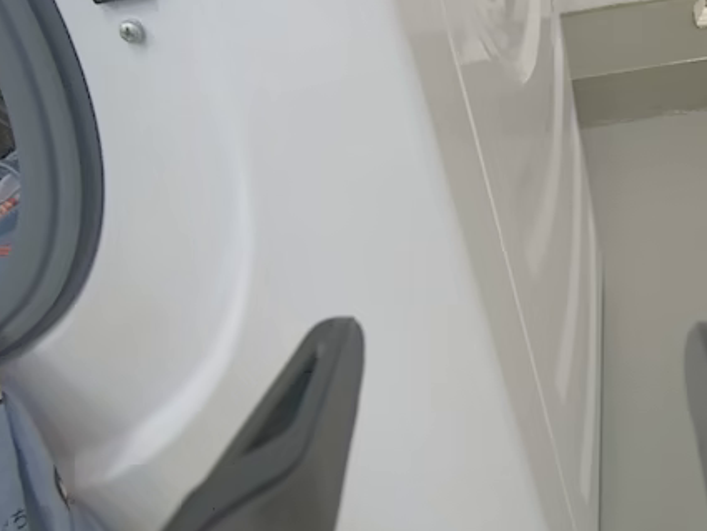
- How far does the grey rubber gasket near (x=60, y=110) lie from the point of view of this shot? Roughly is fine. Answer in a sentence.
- The grey rubber gasket near (x=60, y=110) appears at a camera distance of 31 cm.
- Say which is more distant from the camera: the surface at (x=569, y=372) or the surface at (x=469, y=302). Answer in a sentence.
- Between the surface at (x=569, y=372) and the surface at (x=469, y=302), the object deeper in the scene is the surface at (x=569, y=372).
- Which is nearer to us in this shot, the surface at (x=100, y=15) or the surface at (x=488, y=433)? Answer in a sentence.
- From the camera's viewpoint, the closer of the surface at (x=100, y=15) and the surface at (x=488, y=433) is the surface at (x=100, y=15).
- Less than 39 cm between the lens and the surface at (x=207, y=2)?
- Yes
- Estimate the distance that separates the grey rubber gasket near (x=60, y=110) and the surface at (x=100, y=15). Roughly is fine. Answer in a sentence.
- The distance of the grey rubber gasket near (x=60, y=110) from the surface at (x=100, y=15) is about 4 cm.
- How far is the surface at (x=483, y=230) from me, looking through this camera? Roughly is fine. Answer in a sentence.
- In camera coordinates, the surface at (x=483, y=230) has a depth of 30 cm.
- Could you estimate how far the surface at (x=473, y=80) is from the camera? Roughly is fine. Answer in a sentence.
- Measured from the camera, the surface at (x=473, y=80) is 30 cm away.
